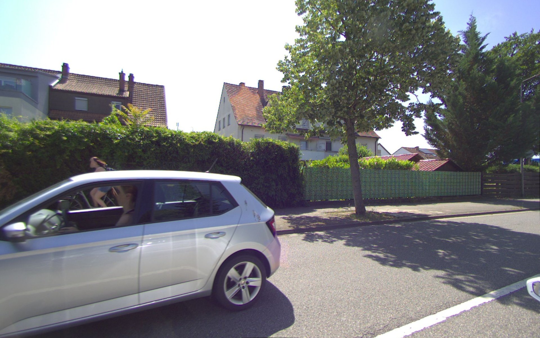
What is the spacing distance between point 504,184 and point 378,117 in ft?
53.2

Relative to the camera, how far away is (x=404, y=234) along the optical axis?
7191 mm

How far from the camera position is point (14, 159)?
7150 millimetres

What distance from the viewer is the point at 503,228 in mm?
8118

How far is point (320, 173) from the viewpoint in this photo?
12.4m

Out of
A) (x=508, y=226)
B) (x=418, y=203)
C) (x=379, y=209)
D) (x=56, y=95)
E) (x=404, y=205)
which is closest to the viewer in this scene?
(x=508, y=226)

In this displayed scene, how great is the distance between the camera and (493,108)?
634 inches

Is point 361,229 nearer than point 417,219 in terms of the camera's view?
Yes

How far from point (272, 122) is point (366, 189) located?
7.24 metres

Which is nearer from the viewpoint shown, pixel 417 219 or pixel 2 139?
pixel 2 139

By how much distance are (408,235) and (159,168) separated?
293 inches

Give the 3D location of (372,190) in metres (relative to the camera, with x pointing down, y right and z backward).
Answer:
(0.93, 5.04, -13.94)

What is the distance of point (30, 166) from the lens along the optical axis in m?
7.36

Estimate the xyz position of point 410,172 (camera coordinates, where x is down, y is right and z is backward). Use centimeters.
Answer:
(7, 762, -1527)

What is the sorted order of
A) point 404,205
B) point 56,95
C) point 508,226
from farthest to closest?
point 56,95
point 404,205
point 508,226

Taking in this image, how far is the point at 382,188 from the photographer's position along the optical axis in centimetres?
1425

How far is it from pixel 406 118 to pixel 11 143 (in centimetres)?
1177

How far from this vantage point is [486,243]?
6304 millimetres

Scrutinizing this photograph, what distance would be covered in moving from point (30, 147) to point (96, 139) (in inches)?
58.7

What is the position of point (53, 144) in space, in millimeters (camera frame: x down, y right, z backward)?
(-679, -5934, -7524)

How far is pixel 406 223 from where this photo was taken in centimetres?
874

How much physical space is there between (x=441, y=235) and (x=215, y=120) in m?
34.4

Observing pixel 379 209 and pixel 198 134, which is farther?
pixel 379 209
